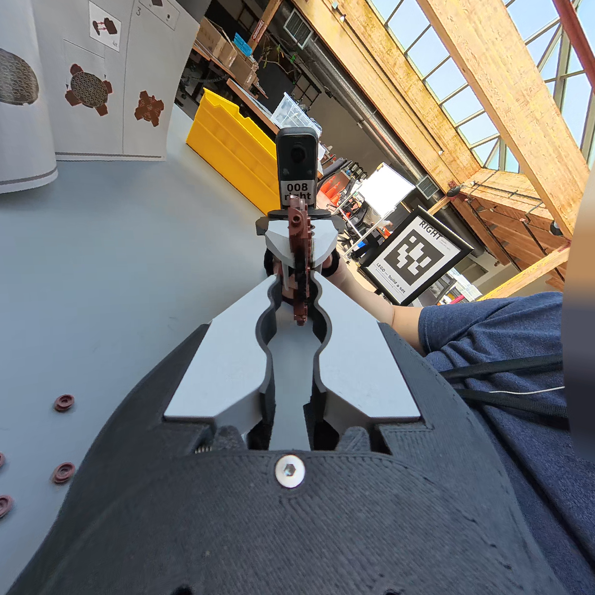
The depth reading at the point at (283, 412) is 23.3 centimeters.
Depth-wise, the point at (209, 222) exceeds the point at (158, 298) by 15.1 centimeters.
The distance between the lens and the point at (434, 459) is 5.5 centimeters.
